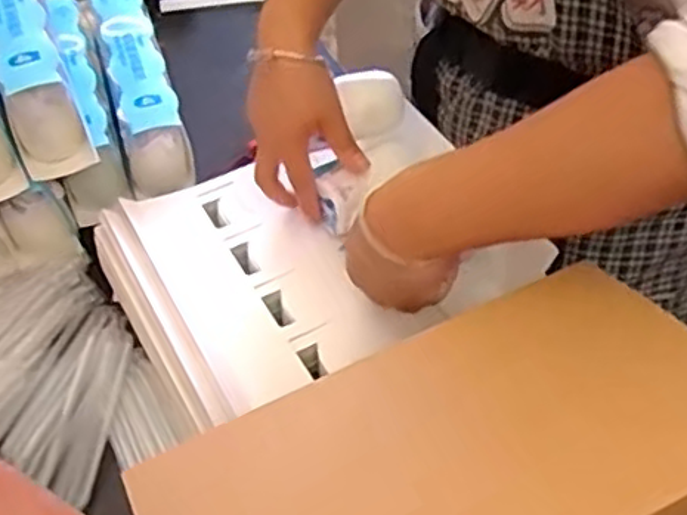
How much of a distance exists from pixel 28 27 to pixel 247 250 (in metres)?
0.266

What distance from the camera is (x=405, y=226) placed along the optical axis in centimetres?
53.6

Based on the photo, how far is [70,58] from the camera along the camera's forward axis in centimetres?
83.1

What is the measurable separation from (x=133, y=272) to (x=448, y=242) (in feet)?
1.071

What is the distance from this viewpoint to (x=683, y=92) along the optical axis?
1.450ft

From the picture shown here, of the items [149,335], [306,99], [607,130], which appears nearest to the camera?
[607,130]

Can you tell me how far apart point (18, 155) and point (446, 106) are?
1.217 feet

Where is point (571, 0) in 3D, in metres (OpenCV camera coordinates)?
(0.146, -0.167, 0.566)

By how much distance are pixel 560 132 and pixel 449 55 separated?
25.2cm

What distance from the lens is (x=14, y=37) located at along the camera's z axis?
0.694m

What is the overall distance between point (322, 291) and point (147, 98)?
26.0cm

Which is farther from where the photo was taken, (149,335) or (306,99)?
(149,335)

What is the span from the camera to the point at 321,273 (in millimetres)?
705

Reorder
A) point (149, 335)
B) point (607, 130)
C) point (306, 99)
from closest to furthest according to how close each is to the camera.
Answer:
point (607, 130), point (306, 99), point (149, 335)

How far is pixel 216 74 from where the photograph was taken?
95.7 cm

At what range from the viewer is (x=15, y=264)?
752 mm

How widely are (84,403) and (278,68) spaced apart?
1.008ft

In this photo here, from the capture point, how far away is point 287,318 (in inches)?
27.52

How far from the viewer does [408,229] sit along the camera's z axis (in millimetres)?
535

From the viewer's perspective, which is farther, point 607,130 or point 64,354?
point 64,354

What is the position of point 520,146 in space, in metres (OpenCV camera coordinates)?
(0.099, -0.063, 0.489)

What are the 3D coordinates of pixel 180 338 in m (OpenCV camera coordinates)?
(-0.145, 0.072, 0.739)
